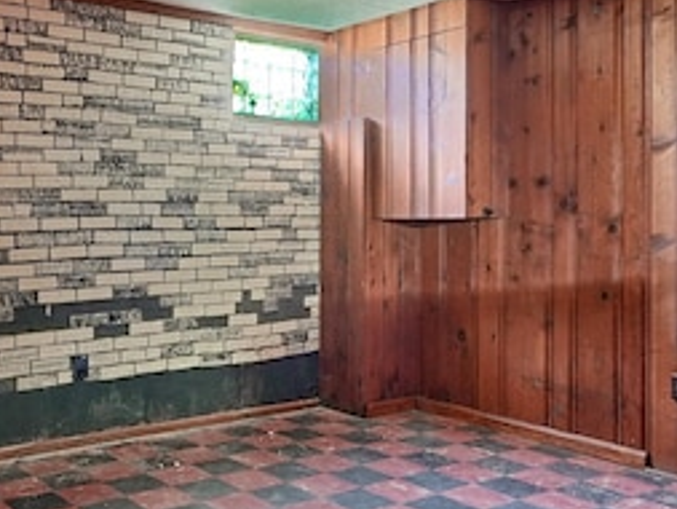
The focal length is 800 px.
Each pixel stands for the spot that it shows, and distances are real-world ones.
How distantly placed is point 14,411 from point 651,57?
385cm

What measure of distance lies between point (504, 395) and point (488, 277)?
2.39 feet

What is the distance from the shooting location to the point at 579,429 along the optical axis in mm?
4924

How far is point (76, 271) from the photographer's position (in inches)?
171

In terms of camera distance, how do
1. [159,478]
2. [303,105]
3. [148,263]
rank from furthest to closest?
[303,105] > [148,263] > [159,478]

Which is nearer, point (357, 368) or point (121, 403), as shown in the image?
point (121, 403)

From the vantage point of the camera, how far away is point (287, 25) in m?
5.32

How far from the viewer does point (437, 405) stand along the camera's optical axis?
18.3 ft

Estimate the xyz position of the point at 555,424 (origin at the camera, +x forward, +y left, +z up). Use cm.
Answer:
(502, -120, -97)

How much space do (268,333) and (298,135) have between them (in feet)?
4.45

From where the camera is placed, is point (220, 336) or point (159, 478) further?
point (220, 336)

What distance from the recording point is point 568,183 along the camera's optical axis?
16.1 ft

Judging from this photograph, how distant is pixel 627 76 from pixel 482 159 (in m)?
0.89

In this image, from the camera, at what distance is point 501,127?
5.15 m

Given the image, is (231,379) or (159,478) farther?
(231,379)

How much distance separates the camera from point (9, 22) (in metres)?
3.96

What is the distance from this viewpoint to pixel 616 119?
470 centimetres

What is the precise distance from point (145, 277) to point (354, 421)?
1.65 m

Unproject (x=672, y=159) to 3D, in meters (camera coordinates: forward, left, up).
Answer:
(4.46, -1.66, 0.50)

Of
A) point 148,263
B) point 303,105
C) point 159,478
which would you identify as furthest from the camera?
point 303,105

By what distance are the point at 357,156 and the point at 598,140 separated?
144 cm

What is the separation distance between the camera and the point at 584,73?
4799 millimetres

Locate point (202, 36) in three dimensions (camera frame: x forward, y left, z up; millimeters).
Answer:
(4853, 862, 1369)
